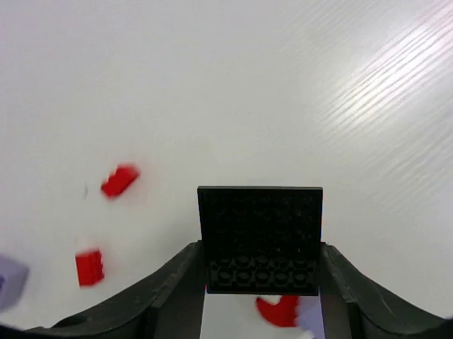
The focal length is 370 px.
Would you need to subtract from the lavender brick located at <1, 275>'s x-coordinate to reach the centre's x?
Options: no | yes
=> no
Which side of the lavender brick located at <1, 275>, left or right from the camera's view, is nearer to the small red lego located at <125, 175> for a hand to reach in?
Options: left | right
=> right
